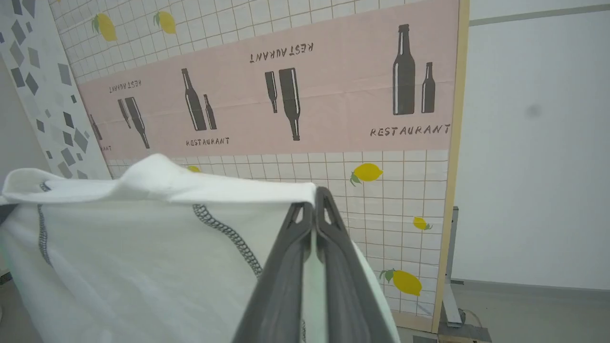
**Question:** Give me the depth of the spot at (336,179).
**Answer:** 62.9 centimeters

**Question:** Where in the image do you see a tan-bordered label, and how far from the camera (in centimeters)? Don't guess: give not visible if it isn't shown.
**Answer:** not visible

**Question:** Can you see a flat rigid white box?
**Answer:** no

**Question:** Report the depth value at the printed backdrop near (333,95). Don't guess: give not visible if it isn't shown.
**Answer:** 56.4 centimeters

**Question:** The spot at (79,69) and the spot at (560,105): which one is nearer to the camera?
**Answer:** the spot at (560,105)

